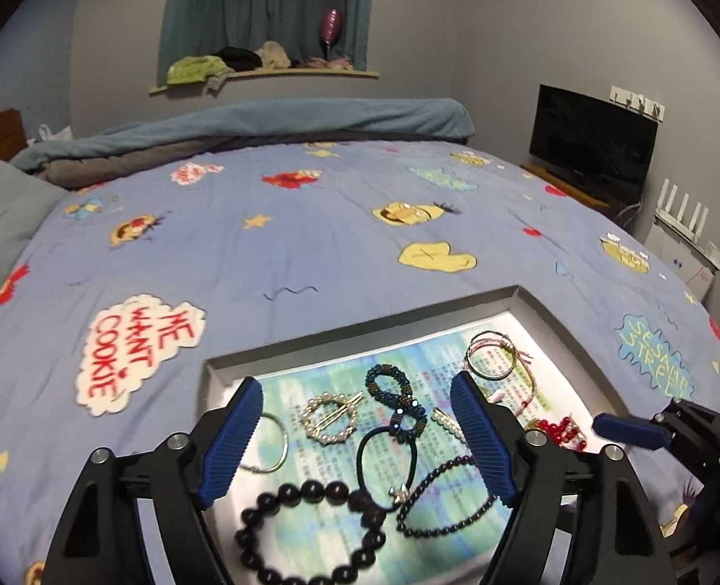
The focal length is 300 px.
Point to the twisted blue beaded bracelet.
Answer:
[397,399]

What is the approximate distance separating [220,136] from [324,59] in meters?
1.914

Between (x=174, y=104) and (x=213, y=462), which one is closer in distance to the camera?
(x=213, y=462)

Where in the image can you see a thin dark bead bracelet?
(443, 504)

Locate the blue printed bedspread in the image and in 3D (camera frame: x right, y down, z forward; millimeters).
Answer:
(309,233), at (-70, -83, 413)

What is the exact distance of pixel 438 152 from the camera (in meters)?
0.874

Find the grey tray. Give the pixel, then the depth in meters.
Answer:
(358, 328), 0.233 meters

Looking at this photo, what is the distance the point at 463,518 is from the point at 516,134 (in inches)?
81.56

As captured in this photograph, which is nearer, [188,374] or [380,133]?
[188,374]

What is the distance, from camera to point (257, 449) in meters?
0.179

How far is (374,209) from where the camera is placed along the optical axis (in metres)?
0.486

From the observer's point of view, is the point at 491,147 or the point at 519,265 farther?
the point at 491,147

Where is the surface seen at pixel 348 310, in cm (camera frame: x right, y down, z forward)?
(-1.1, 1.7, 29.1)

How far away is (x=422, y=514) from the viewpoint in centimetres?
14.7

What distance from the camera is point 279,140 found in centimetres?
89.4

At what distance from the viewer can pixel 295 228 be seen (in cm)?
42.6

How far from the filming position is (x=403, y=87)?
1923 mm

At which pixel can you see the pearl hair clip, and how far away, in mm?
(331, 419), 201 mm

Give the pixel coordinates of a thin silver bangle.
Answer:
(273, 443)

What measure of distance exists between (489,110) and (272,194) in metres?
1.947

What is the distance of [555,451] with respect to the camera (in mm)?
61

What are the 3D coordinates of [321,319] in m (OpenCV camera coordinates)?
(-0.036, 0.025, 0.279)

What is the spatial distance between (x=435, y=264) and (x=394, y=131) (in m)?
0.826
